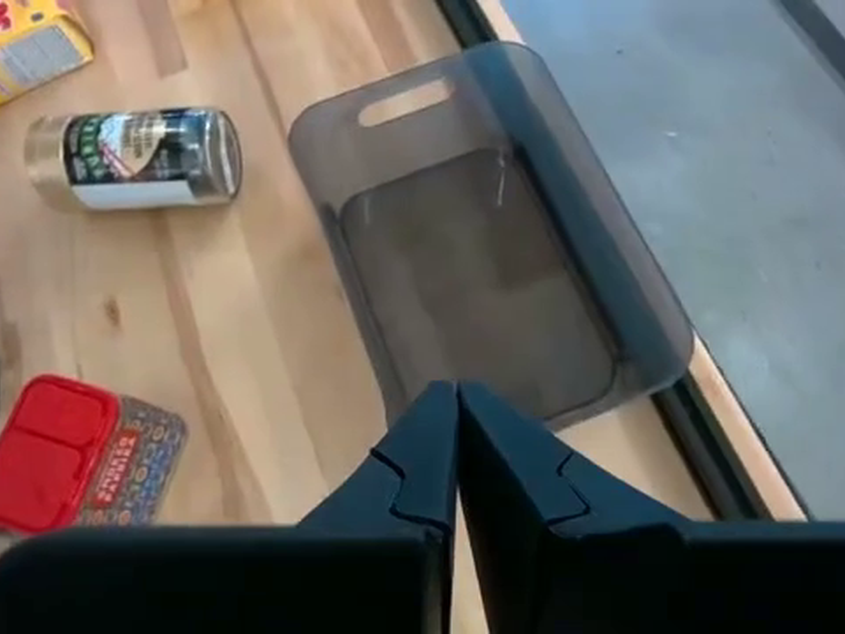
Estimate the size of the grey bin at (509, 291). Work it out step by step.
Physical span ≈ 20.8 cm
Edge pixels: (426, 65), (558, 425)
Span in pixels = √((558 − 426)² + (425 − 65)²) = 383 px
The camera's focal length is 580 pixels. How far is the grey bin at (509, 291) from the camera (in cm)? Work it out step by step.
Depth = focal length × physical span ÷ span in pixels = 580 × 20.8 ÷ 383 = 31.5 cm
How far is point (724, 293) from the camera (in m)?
1.21
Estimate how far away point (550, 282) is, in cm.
34.3
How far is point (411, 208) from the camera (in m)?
0.36
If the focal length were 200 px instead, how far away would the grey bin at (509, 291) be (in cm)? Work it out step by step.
Depth = focal length × physical span ÷ span in pixels = 200 × 20.8 ÷ 383 = 10.9 cm
